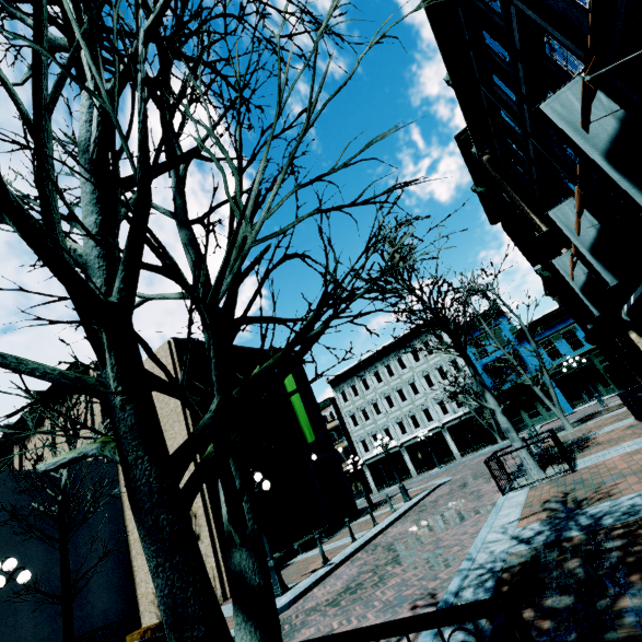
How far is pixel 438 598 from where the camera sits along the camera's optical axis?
5711mm

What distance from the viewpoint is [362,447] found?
3933 centimetres

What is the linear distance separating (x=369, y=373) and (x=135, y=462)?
3947 cm

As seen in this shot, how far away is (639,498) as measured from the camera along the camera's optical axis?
5639 mm

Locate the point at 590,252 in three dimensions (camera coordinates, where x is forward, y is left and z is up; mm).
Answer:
(9928, -7805, 1990)

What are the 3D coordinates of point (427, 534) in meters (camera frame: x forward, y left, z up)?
(10.32, -3.17, -6.37)

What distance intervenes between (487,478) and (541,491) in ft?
24.4

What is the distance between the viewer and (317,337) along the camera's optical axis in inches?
122

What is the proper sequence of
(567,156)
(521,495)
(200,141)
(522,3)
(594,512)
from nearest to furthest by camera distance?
(200,141) < (594,512) < (522,3) < (521,495) < (567,156)

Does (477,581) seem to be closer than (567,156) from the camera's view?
Yes

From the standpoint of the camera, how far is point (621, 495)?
20.2ft

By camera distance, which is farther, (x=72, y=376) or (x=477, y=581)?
(x=477, y=581)

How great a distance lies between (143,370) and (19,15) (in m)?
3.17

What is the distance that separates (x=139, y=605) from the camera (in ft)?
53.3

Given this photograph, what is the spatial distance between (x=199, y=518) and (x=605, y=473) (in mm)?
14509

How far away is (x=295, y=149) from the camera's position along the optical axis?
4.84ft

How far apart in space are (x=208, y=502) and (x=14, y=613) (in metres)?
7.83

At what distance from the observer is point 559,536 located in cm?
557

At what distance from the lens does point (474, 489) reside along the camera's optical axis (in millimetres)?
14229

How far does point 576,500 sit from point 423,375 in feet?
99.3

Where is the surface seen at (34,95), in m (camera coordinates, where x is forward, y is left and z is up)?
(1.50, 1.19, 0.94)

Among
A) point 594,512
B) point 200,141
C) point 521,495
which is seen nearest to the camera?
point 200,141

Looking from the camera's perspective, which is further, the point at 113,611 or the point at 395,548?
the point at 113,611
